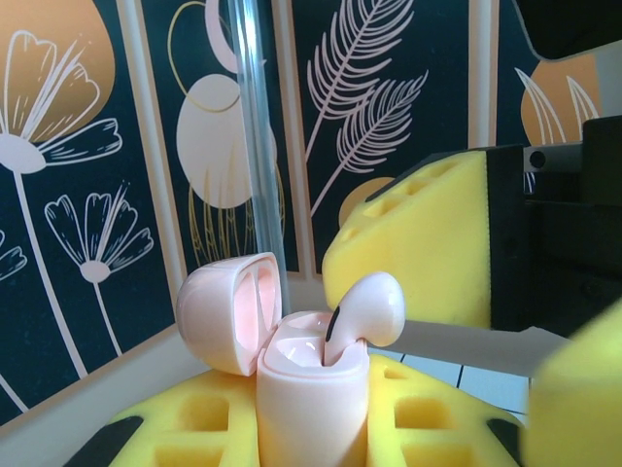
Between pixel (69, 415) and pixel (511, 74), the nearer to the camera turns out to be pixel (69, 415).
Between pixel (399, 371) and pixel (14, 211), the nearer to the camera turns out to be pixel (399, 371).
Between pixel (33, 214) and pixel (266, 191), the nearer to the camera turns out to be pixel (33, 214).
